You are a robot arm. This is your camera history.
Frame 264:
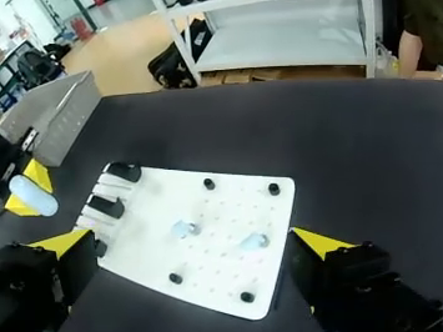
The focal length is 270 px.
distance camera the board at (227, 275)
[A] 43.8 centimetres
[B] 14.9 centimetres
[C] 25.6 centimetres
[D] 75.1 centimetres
C
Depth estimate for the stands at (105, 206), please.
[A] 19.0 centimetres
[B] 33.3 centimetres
B
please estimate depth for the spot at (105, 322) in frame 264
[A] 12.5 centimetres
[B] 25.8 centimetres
B
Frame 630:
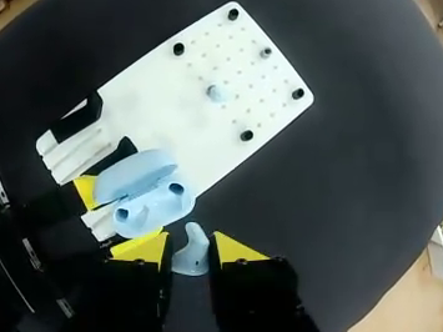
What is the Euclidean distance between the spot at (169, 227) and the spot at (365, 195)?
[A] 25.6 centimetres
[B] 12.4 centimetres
A
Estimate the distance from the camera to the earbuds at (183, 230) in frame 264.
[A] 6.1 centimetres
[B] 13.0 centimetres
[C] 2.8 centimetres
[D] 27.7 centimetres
D
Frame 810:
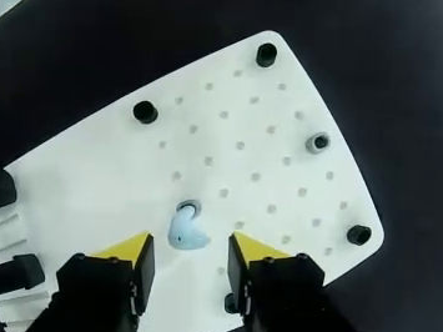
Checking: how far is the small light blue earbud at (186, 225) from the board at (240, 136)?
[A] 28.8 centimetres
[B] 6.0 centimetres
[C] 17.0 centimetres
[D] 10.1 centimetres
B
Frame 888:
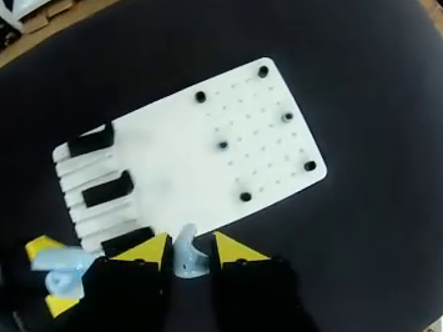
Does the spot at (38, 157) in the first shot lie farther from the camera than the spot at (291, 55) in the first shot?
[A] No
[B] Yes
A
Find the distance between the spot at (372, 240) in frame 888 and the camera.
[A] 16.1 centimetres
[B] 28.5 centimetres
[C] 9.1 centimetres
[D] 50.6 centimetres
B
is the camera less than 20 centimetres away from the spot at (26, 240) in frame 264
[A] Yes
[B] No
B
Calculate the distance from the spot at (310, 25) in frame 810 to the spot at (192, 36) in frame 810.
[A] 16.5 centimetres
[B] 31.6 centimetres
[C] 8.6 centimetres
C
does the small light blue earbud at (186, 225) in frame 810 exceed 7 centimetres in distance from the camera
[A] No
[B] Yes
B
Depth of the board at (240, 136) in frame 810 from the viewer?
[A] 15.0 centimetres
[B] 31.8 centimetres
A
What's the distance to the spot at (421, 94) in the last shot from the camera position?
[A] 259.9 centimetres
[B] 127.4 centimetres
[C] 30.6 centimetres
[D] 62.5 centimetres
C
